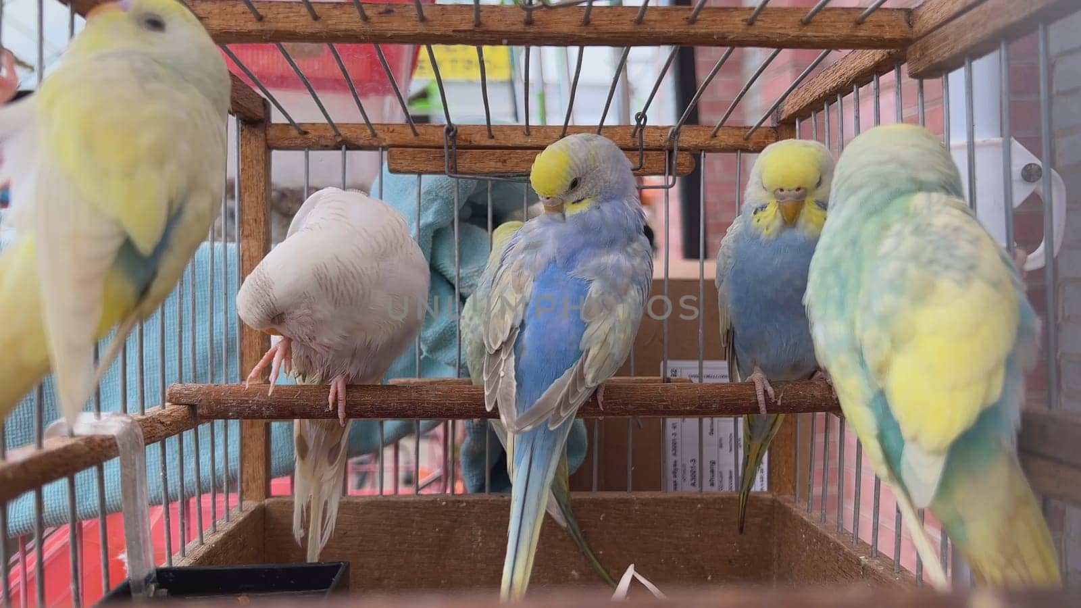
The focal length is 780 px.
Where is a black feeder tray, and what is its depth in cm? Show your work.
Position in the image: (244, 583)
Edge pixels: (102, 598), (348, 577)
Span in pixels = sqrt((348 - 102)^2 + (598 - 577)^2) = 247 px
Real span ≈ 9.1 cm
Distance from the camera = focal length * real span / span in pixels = 780 * 9.1 / 247 = 28.7 cm
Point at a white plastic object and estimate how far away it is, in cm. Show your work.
Position in the image: (128, 488)
Edge pixels: (104, 415), (149, 592)
Span in pixels = sqrt((149 - 104)^2 + (592 - 415)^2) = 183 px
Real span ≈ 5.6 cm
Distance from the camera = focal length * real span / span in pixels = 780 * 5.6 / 183 = 23.9 cm
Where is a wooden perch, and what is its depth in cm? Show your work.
Position in the image: (475, 400)
Edge pixels: (172, 400), (832, 400)
Span in pixels = 832 - 172 = 660 px
Real span ≈ 26.5 cm
Distance from the camera = focal length * real span / span in pixels = 780 * 26.5 / 660 = 31.3 cm
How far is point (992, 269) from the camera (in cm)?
19.8
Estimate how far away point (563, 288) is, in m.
0.305
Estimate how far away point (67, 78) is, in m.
0.186
